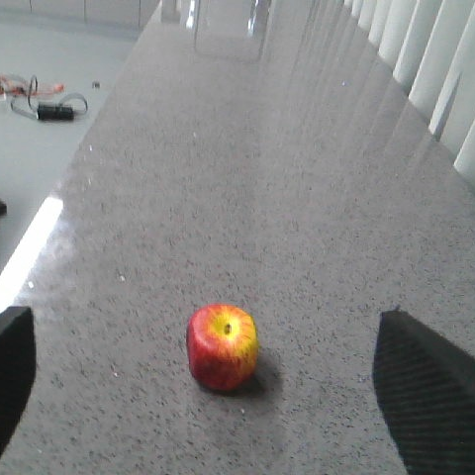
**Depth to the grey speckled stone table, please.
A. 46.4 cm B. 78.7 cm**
B.

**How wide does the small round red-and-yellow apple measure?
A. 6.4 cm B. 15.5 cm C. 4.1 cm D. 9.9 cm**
A.

